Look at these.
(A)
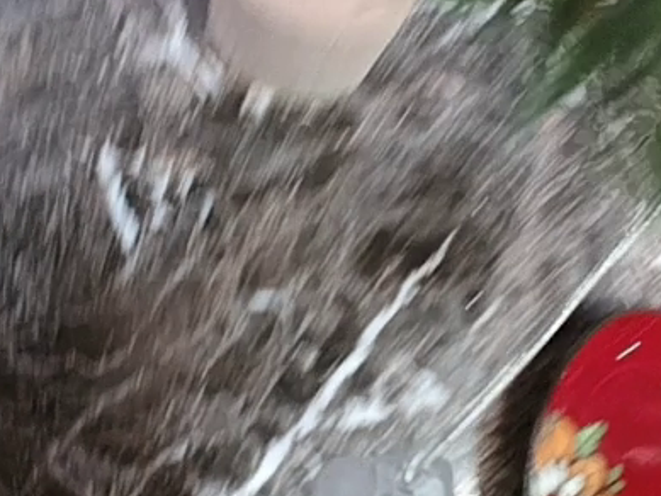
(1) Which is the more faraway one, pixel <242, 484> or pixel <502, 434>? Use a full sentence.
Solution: Of the two, pixel <242, 484> and pixel <502, 434>, the farther is pixel <502, 434>.
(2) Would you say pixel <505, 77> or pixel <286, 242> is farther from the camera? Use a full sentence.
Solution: Of pixel <505, 77> and pixel <286, 242>, the one with the larger depth is pixel <505, 77>.
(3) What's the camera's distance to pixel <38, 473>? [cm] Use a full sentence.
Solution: Measured from the camera, pixel <38, 473> is 17 centimetres away.
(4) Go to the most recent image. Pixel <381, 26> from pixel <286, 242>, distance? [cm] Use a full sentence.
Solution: As the crow flies, pixel <381, 26> to pixel <286, 242> is 9 centimetres.
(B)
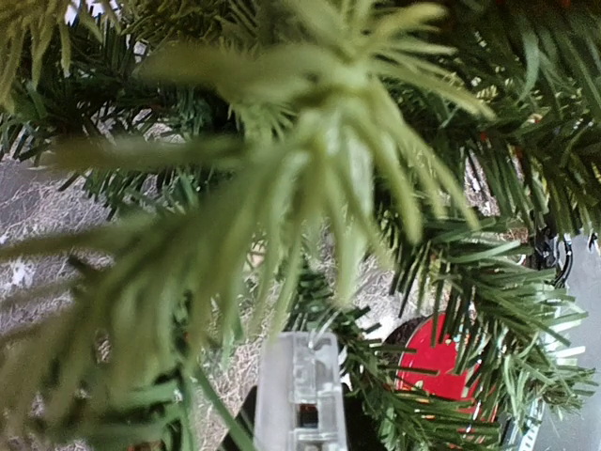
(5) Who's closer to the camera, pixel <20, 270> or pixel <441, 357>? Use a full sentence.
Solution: Of pixel <20, 270> and pixel <441, 357>, the lower depth value goes to pixel <20, 270>.
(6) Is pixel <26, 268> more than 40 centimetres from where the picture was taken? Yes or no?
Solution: No.
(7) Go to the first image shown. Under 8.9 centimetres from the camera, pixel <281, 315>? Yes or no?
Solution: No.
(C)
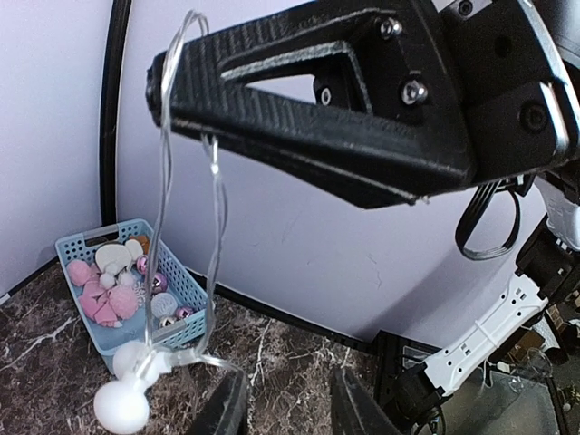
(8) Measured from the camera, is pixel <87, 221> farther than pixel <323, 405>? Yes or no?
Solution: Yes.
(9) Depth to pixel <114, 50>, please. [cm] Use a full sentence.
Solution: Along the camera's viewing axis, pixel <114, 50> is 52 centimetres out.
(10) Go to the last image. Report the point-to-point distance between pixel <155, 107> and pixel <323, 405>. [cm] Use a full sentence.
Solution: The 3D distance between pixel <155, 107> and pixel <323, 405> comes to 53 centimetres.
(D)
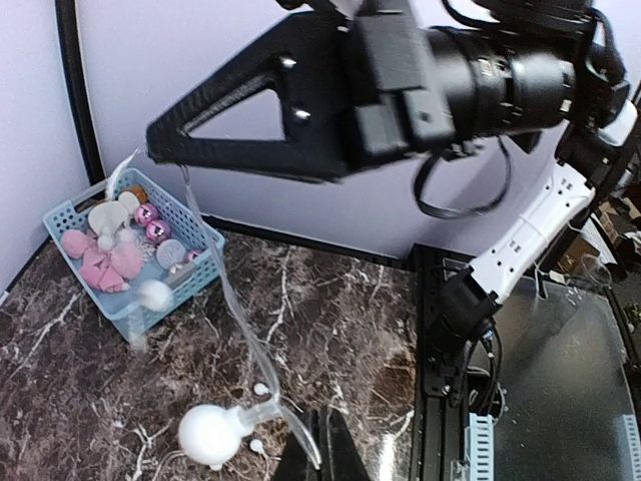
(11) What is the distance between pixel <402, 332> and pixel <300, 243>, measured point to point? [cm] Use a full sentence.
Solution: Taking depth into account, pixel <402, 332> and pixel <300, 243> are 28 centimetres apart.
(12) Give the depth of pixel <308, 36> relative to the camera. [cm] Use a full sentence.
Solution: The distance from the camera to pixel <308, 36> is 11 centimetres.
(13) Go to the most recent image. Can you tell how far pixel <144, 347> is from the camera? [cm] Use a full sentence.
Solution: Pixel <144, 347> sits 44 centimetres from the camera.
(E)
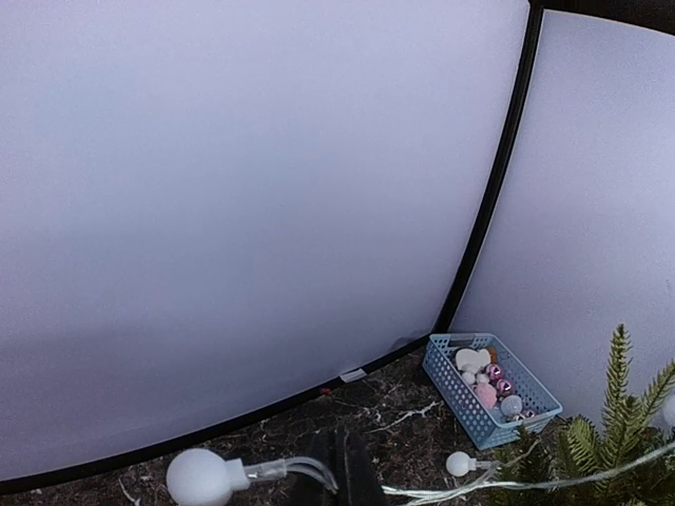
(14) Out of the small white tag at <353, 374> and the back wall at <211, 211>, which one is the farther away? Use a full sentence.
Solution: Of the small white tag at <353, 374> and the back wall at <211, 211>, the one farther from the camera is the small white tag.
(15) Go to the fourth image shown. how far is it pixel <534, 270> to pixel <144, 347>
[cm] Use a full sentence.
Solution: The real-world distance between pixel <534, 270> and pixel <144, 347> is approximately 75 centimetres.
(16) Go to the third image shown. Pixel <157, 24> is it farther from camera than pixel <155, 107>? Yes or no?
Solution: Yes.
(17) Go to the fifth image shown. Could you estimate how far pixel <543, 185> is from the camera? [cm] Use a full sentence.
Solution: Pixel <543, 185> appears at a camera distance of 76 centimetres.
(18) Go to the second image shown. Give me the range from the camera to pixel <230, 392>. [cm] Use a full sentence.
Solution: From the lens, pixel <230, 392> is about 22 centimetres away.
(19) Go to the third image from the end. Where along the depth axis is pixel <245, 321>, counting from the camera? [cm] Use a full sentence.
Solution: The estimated depth of pixel <245, 321> from the camera is 58 centimetres.
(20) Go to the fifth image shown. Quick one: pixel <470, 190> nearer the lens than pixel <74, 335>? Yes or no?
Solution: No.
